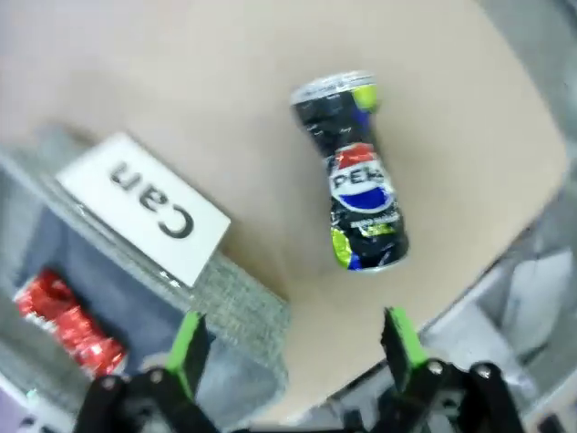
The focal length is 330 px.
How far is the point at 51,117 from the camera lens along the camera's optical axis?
221 mm

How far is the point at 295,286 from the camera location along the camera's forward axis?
27.8cm

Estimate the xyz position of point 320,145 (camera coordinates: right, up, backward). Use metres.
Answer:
(0.020, 0.044, -0.200)

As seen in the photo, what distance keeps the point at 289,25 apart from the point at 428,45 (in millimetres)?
108

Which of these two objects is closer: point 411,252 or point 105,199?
point 105,199

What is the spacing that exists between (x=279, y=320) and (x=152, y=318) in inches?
4.88

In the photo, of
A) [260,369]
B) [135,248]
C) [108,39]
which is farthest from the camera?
[260,369]

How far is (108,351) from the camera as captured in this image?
0.858 feet

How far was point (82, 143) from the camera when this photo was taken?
230 millimetres

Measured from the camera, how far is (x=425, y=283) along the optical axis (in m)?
0.284

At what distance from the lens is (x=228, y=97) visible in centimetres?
22.6

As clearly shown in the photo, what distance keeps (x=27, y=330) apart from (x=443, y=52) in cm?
48.1

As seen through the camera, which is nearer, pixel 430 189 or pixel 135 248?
pixel 135 248

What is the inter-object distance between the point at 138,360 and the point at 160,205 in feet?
0.642

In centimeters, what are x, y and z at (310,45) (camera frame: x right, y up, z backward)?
(1.6, 12.4, -21.5)

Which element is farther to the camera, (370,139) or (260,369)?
(260,369)

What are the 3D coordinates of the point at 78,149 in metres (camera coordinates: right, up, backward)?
(-0.163, 0.052, -0.216)

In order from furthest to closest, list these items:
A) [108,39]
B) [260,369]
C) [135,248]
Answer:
1. [260,369]
2. [108,39]
3. [135,248]

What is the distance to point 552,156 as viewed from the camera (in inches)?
9.70

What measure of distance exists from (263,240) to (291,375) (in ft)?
0.514

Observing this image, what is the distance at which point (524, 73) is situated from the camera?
221 millimetres

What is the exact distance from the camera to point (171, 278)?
18.7 centimetres

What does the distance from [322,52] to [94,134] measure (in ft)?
0.623
